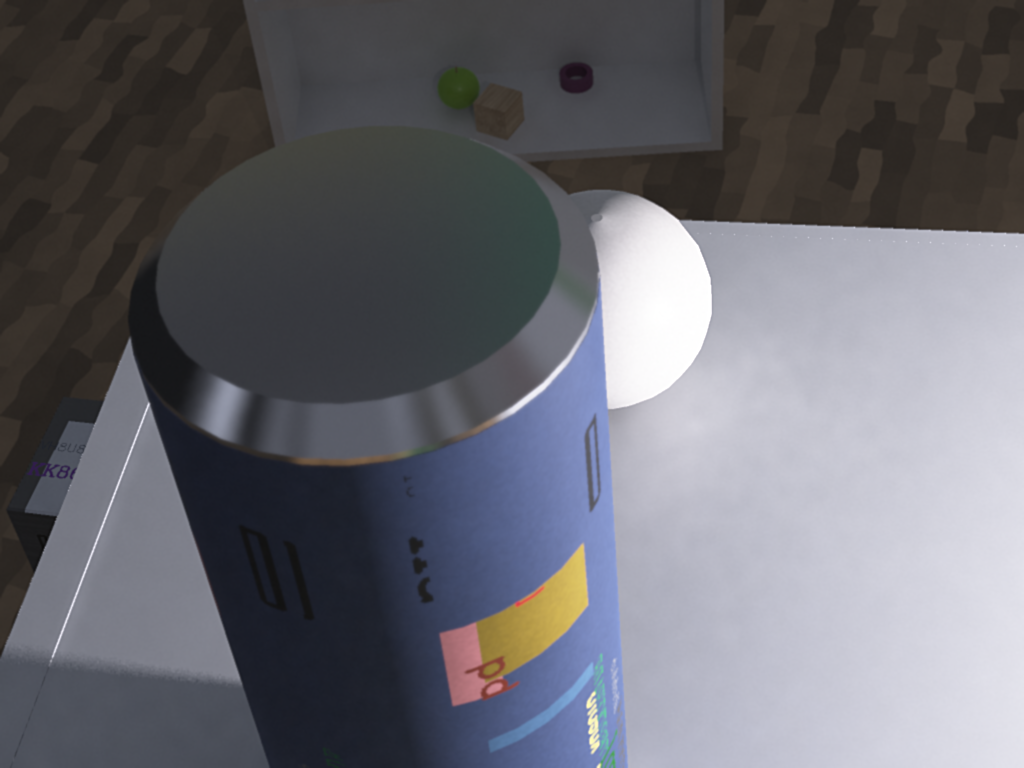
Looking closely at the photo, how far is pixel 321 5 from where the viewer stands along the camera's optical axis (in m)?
2.339

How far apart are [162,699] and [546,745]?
0.364ft

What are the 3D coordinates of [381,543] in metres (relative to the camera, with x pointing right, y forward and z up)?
(-0.014, 0.194, -0.017)

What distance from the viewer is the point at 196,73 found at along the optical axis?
2.734 meters

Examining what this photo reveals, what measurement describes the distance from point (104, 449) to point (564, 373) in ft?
0.635

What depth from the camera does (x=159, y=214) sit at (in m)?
2.515

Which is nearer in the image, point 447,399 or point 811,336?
point 447,399

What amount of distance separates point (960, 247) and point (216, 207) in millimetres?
222

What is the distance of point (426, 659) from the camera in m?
0.210

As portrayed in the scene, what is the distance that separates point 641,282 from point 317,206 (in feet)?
0.443

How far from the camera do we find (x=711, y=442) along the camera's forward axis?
0.353 meters

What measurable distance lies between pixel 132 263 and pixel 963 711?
2.233 m

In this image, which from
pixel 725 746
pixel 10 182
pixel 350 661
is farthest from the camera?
pixel 10 182

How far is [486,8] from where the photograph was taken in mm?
2569

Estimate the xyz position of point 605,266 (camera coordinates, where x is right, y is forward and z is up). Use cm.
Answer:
(1.7, 33.1, 2.2)

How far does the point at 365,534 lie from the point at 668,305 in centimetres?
15.2

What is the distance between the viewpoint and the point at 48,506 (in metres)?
0.597

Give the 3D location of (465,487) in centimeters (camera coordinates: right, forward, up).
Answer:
(-0.5, 19.1, -1.1)

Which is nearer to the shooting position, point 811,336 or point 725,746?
point 725,746

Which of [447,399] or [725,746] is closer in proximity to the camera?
[447,399]

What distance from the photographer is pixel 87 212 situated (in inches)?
99.60

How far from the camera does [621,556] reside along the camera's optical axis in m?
0.336

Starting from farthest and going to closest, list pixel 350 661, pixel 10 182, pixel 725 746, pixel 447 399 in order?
pixel 10 182, pixel 725 746, pixel 350 661, pixel 447 399
